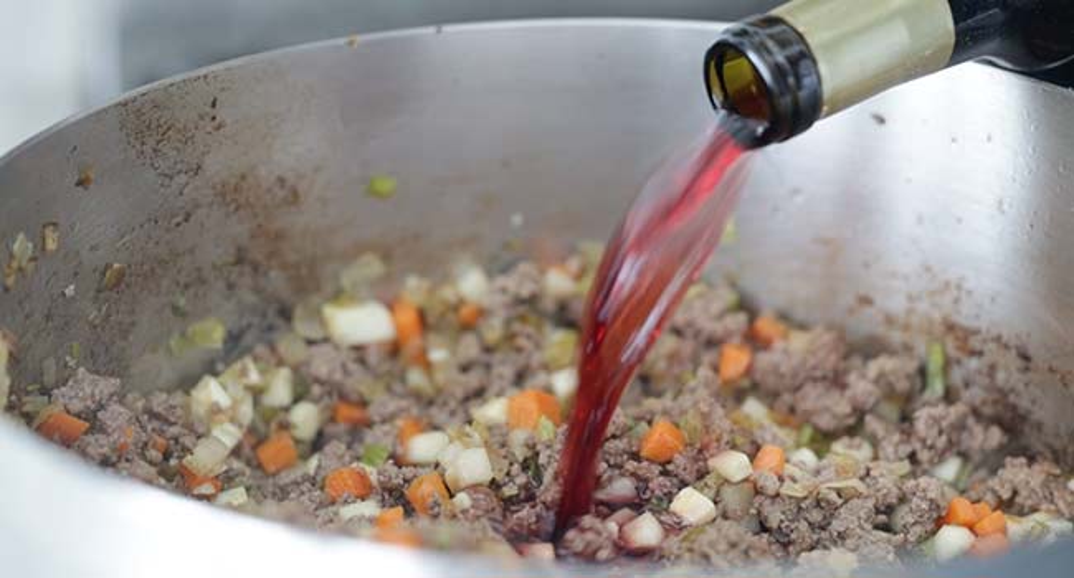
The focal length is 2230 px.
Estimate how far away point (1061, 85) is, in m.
0.573
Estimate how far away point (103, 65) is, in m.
0.849
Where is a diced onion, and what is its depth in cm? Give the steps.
Pixel: (357, 322)
Edge pixels: (321, 316), (394, 327)
Apparent size = sqrt((394 - 321)**2 + (327 - 316)**2) = 74 px
Actual size ~ 2.1 cm
Depth = focal length * actual size / apparent size = 2230 * 2.1 / 74 = 63.3 cm
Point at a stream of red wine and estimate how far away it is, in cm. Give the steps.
Pixel: (645, 293)
Edge pixels: (559, 530), (717, 124)
Apparent size = sqrt((717 - 559)**2 + (530 - 124)**2) = 436 px
Actual size ~ 11.4 cm
Depth = focal length * actual size / apparent size = 2230 * 11.4 / 436 = 58.3 cm
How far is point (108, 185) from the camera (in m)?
0.572
